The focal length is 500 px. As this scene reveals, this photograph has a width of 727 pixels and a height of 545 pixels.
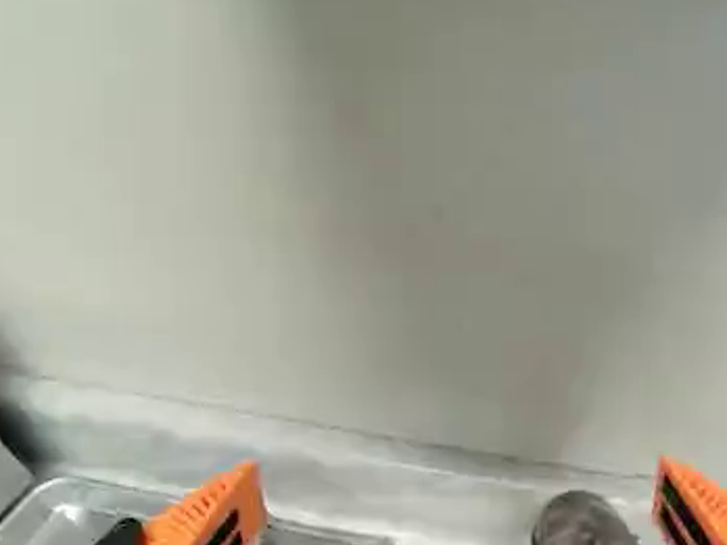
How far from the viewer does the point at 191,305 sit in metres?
0.40

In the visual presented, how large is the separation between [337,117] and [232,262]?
0.13 meters

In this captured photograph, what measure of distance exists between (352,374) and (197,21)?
0.23 m

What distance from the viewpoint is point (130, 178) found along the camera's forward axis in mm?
356

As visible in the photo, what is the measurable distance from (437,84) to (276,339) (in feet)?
0.72

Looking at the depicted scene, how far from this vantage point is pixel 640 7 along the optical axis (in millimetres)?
210

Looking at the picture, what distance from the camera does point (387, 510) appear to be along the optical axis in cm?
42.2

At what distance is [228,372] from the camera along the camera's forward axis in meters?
0.43

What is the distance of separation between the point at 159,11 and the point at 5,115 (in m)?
0.14

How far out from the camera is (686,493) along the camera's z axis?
5.16 inches

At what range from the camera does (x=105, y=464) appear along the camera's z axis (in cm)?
51.9

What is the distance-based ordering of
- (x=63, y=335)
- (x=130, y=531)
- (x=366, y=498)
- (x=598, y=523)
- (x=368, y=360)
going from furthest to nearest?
(x=63, y=335) > (x=366, y=498) > (x=368, y=360) > (x=598, y=523) > (x=130, y=531)

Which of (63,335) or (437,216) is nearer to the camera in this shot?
(437,216)

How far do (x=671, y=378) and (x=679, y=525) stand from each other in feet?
0.61

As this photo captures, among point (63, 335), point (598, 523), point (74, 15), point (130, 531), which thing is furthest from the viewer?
point (63, 335)

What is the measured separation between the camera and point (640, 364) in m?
0.29

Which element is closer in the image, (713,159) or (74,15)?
(713,159)

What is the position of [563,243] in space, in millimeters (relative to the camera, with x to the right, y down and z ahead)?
(112, -17, 273)

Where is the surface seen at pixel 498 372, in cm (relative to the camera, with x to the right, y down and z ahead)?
(9.5, 7.1, 33.8)

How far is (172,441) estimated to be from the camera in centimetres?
47.0

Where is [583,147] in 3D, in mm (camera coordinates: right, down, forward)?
(109, -62, 245)

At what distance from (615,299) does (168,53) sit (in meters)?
0.28

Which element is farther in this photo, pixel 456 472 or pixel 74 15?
pixel 456 472
